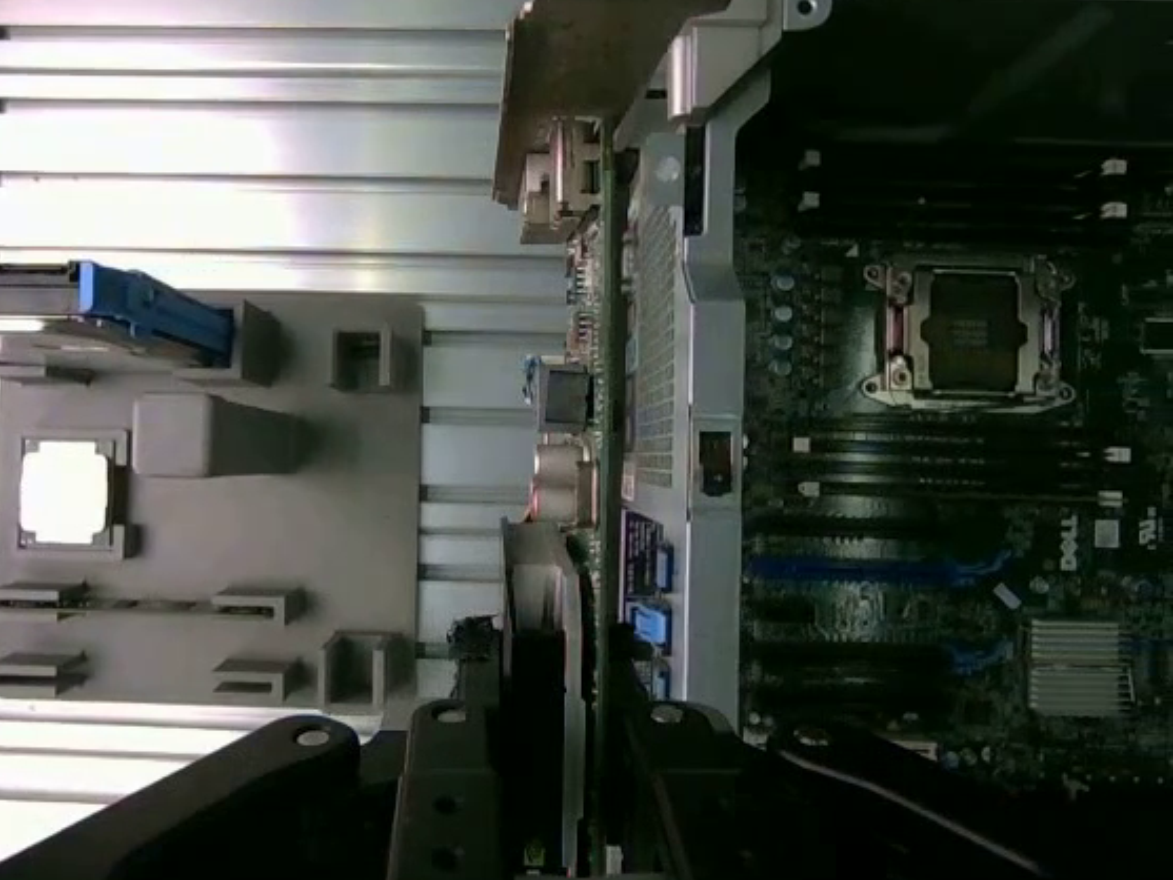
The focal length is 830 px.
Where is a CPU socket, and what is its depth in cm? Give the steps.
Pixel: (969, 342)
Endpoints: (881, 333), (1060, 333)
Apparent span = 1060 - 881 = 179 px
Physical span ≈ 8.6 cm
Distance from the camera = focal length × physical span / apparent span = 830 × 8.6 / 179 = 39.9 cm
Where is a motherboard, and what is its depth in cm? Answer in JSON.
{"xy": [959, 474], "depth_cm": 39.4}
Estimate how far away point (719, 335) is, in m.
0.25
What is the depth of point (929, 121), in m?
0.38
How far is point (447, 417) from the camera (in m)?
0.42
